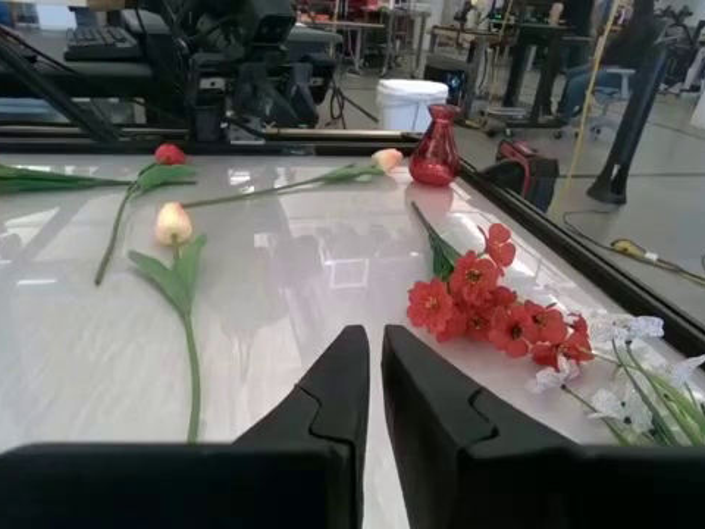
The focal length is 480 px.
If this image were mirrored left-to-right, would the bloom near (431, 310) then be to the left or right of the green leaf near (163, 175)?
left
Rejecting the object shown lower in the frame, which of the bloom or the green leaf would be chosen?
the green leaf
If the bloom and the green leaf were swept rightward together in the camera's view, which of the green leaf or the bloom would be at the back, liable to be bumped from behind?
the green leaf
With one ping from a sonar on the camera, would it pick up the echo off the green leaf before the one off the bloom?
no
Plotting raw top-origin pixel (x, y) centers on a standard y-up chart, which point sits nearer the chart's top, the bloom or the green leaf?
the bloom
Suppose a depth-based mist overlay is applied to the picture. Which of the green leaf or the bloom would be hidden less by the mist?
the bloom
